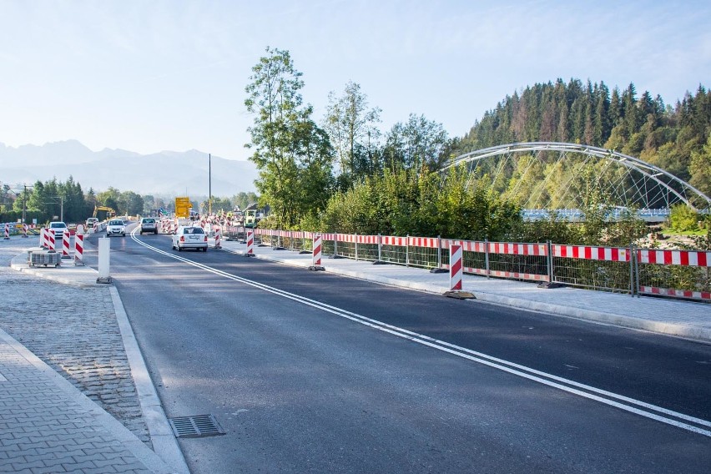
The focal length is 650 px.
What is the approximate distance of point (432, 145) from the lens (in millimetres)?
78625

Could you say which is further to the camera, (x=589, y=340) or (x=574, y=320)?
(x=574, y=320)

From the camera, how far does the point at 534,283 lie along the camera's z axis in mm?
17109

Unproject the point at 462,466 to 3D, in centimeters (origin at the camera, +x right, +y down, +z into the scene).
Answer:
(78, 168, 471)

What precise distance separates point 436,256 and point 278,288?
6.28 m

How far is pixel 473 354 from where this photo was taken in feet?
28.6

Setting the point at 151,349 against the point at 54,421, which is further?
the point at 151,349

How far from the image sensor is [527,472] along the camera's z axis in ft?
15.1

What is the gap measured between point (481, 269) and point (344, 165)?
4463 centimetres

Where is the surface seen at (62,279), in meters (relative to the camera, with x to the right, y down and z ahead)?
(-8.20, 1.20, 18.05)

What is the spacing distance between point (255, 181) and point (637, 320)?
36.1 meters

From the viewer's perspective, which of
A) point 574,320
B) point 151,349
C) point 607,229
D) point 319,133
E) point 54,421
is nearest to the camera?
point 54,421

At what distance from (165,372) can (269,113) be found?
38.0 meters

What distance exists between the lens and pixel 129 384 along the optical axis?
6941 millimetres

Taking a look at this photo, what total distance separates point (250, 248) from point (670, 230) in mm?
34496

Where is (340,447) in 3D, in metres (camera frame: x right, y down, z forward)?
(-0.12, 1.68, 5.15)

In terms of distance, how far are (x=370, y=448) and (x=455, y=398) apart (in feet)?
5.56

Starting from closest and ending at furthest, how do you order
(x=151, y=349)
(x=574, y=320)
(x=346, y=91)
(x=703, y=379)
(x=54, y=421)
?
1. (x=54, y=421)
2. (x=703, y=379)
3. (x=151, y=349)
4. (x=574, y=320)
5. (x=346, y=91)

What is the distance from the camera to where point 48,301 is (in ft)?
45.0

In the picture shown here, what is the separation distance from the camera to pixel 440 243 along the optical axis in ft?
68.0

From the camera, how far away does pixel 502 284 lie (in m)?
17.1

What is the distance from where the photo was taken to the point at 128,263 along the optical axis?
2686 centimetres

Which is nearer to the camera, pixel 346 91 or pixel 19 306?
pixel 19 306
